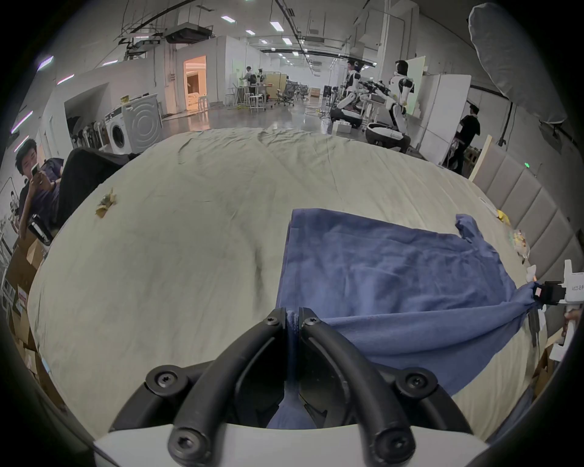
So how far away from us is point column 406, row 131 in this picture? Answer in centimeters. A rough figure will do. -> 207 centimetres
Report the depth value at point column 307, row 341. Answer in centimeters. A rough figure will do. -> 8 centimetres
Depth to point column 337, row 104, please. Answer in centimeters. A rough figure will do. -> 303 centimetres
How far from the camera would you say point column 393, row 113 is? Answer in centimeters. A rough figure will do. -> 194 centimetres
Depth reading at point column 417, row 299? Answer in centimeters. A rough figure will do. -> 20 centimetres
